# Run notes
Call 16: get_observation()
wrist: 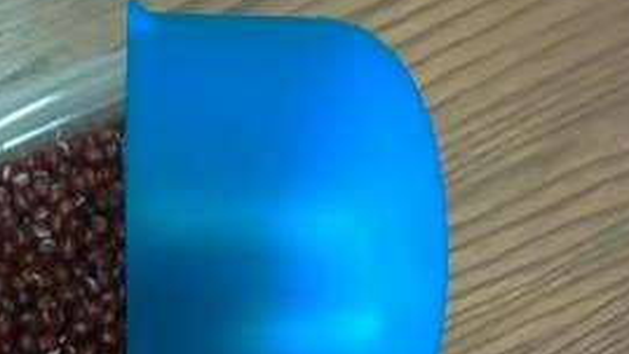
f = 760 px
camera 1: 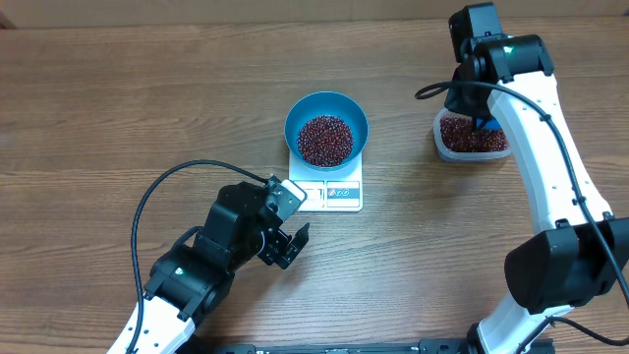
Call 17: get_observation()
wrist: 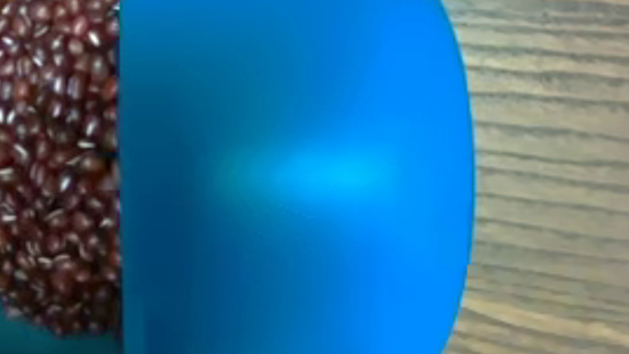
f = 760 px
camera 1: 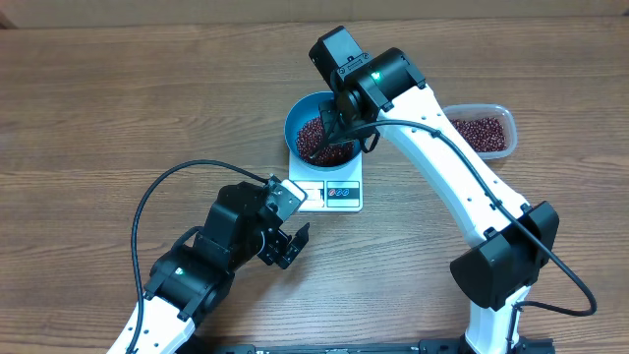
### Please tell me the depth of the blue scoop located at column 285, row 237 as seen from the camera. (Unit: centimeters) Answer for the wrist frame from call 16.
10

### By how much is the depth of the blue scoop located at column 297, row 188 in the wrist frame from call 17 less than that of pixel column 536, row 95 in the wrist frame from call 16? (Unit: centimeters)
27

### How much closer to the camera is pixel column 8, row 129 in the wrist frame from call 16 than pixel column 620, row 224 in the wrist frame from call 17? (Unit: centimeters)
10

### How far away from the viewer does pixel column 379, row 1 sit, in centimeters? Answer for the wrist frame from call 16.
33

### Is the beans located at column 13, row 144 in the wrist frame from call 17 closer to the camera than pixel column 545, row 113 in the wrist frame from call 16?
yes

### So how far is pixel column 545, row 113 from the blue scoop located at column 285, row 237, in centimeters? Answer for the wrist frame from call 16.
29

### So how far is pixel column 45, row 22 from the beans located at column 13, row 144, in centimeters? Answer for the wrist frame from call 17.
4

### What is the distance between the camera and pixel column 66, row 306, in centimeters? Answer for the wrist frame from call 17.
21

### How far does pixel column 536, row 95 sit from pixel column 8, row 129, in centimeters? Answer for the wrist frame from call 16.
24

